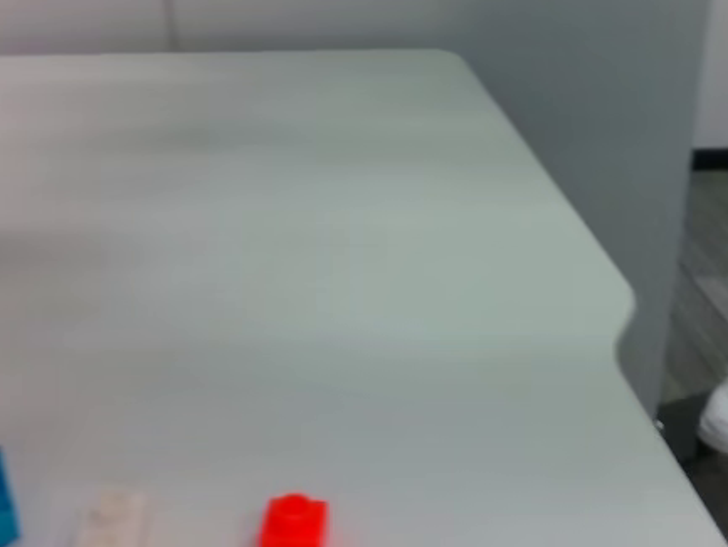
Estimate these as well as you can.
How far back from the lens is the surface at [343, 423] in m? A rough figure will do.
0.32m
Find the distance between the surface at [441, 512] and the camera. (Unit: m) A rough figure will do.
0.28m
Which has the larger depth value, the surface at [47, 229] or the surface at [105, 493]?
the surface at [47, 229]
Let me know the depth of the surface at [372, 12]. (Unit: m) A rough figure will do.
0.74m
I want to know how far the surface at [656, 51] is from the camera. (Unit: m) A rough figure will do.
0.77m
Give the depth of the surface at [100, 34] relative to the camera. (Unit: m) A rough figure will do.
0.74m
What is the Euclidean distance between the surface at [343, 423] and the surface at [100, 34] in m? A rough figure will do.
0.50m
